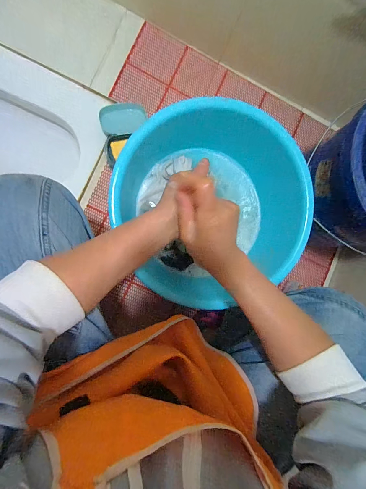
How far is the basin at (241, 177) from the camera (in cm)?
47.5
